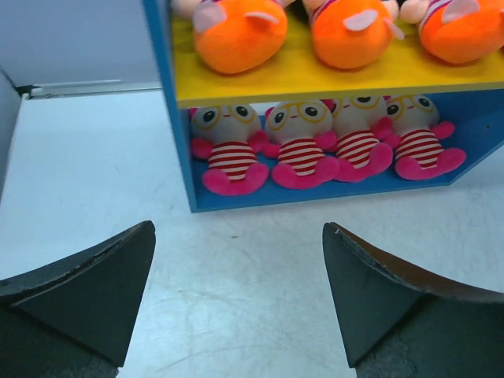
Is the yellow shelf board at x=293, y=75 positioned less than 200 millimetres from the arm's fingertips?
No.
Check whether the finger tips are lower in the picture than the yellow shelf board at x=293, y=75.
Yes.
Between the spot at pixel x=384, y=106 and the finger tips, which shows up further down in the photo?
The finger tips.
